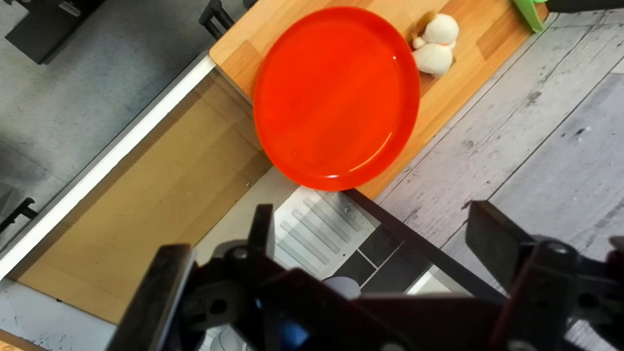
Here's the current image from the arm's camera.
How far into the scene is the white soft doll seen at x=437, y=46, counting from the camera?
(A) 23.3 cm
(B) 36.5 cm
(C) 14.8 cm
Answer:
(B) 36.5 cm
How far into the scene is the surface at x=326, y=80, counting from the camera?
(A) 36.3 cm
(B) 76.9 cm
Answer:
(A) 36.3 cm
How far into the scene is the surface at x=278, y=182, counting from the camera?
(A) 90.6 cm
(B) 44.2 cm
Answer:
(B) 44.2 cm
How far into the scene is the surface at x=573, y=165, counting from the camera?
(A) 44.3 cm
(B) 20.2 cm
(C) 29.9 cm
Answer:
(C) 29.9 cm
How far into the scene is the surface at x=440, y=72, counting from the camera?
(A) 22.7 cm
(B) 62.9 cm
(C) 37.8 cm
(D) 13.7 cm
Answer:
(C) 37.8 cm
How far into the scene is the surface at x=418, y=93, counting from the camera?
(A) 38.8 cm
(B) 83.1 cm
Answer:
(A) 38.8 cm
